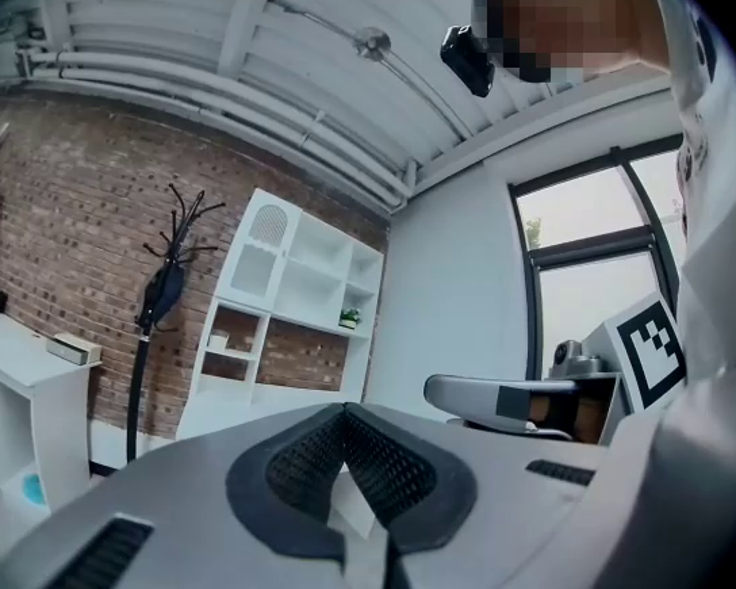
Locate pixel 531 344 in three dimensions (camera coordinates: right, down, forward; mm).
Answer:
(1039, 303, 1118)

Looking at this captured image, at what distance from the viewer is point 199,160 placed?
3.483 feet

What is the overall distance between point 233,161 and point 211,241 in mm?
709

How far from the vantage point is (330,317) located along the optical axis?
4.387ft

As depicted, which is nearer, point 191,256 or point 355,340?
point 191,256

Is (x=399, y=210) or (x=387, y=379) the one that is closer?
(x=387, y=379)

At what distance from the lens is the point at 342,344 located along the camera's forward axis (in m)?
1.666

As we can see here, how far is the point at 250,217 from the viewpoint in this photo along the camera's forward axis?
99.4cm

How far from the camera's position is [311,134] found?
1.352 m

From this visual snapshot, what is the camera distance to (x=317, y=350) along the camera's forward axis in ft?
4.943

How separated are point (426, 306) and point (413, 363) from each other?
17.84 inches

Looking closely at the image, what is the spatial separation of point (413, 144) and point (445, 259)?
115.5 cm

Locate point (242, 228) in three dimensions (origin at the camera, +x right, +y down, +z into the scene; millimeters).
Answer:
(-667, -369, 958)

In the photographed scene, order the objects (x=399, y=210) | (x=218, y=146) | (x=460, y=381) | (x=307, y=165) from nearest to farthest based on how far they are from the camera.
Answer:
(x=460, y=381)
(x=218, y=146)
(x=307, y=165)
(x=399, y=210)

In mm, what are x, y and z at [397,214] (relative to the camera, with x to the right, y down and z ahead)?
(339, -903, 2250)

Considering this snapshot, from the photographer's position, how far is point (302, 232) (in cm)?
142.0

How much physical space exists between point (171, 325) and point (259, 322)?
55.5cm

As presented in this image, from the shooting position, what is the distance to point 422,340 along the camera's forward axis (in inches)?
60.10

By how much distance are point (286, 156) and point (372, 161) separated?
29.88 inches

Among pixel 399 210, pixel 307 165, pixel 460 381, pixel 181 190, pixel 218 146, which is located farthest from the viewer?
pixel 399 210

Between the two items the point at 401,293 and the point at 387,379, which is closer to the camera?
the point at 387,379

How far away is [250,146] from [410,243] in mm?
1672

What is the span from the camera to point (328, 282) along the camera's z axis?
4.718 ft
